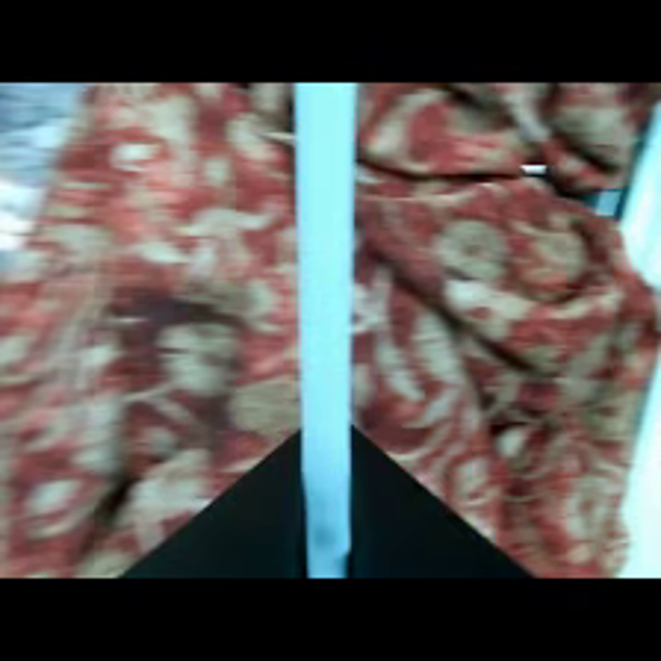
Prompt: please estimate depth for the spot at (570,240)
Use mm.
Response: 400 mm

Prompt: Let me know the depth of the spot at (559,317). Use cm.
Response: 37 cm

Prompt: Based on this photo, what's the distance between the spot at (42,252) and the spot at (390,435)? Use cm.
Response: 23 cm

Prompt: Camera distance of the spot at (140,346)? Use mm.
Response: 405 mm

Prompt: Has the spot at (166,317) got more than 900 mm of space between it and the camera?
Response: no

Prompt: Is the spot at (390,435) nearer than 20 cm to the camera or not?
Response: no

